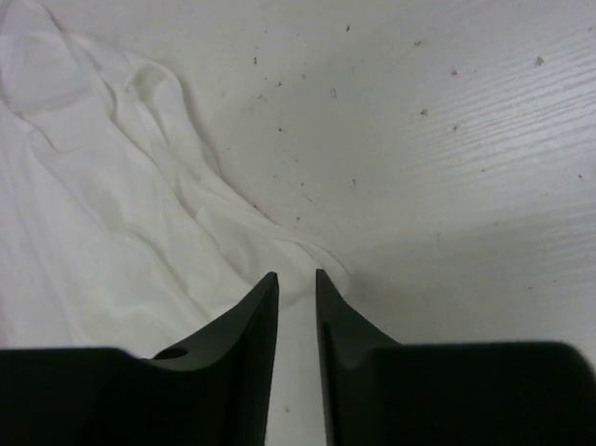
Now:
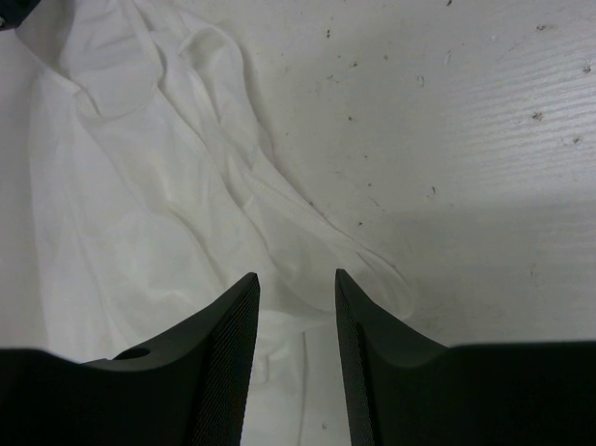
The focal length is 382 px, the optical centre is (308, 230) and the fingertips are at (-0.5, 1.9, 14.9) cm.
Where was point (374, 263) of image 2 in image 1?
[314, 252]
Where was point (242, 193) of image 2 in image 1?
[194, 205]
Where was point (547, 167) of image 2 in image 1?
[437, 152]
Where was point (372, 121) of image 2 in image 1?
[298, 129]
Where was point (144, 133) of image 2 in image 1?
[99, 162]
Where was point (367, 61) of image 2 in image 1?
[289, 80]
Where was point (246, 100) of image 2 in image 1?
[189, 123]
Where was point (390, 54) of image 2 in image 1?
[307, 73]
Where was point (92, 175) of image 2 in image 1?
[50, 205]
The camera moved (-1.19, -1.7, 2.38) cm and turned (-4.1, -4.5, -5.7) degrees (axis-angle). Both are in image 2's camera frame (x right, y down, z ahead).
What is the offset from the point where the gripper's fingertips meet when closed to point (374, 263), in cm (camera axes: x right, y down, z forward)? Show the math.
In image 1: (314, 252)
Lens distortion: small
With the camera's turn undone = (314, 252) rotated by (4.1, 4.5, 5.7) degrees = (343, 227)
Parallax in y = 227 - 263 = -36 px
Pixels from centre = 227 - 230 = -3 px
Depth = (focal length · move down - pixels from centre · move ahead) / parallax = (382 · (-1.7) - (-3) · 2.38) / (-36) = (-649.4 - (-7.14)) / (-36) = -642.26 / (-36) = 17.8 cm
Right of the camera = (x - centre x) · depth / focal length = (374 - 308) · 17.8 / 382 = 3.1 cm
Down from the camera = (y - centre y) · depth / focal length = (263 - 230) · 17.8 / 382 = 1.5 cm
From the fingertips = (right, down, depth) - fingertips = (3.1, 1.5, 17.8) - (-0.5, 1.9, 14.9) = (3.6, -0.4, 2.9) cm
Would the fingertips close on that exact spot? no
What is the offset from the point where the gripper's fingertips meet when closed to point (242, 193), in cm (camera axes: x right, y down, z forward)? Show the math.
In image 1: (194, 205)
Lens distortion: small
With the camera's turn undone = (194, 205) rotated by (4.1, 4.5, 5.7) degrees = (229, 169)
Parallax in y = 169 - 193 = -24 px
Pixels from centre = 169 - 230 = -61 px
Depth = (focal length · move down - pixels from centre · move ahead) / parallax = (382 · (-1.7) - (-61) · 2.38) / (-24) = (-649.4 - (-145.18)) / (-24) = -504.22 / (-24) = 21.0 cm
Right of the camera = (x - centre x) · depth / focal length = (242 - 308) · 21.0 / 382 = -3.6 cm
Down from the camera = (y - centre y) · depth / focal length = (193 - 230) · 21.0 / 382 = -2.0 cm
From the fingertips = (right, down, depth) - fingertips = (-3.6, -2.0, 21.0) - (-0.5, 1.9, 14.9) = (-3.1, -3.9, 6.1) cm
Would the fingertips close on that exact spot? no
